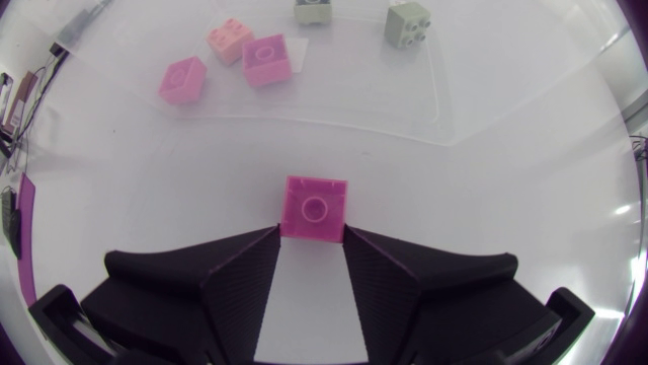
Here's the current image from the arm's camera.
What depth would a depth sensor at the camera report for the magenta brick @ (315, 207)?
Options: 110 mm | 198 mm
110 mm
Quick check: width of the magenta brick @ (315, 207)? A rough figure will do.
30 mm
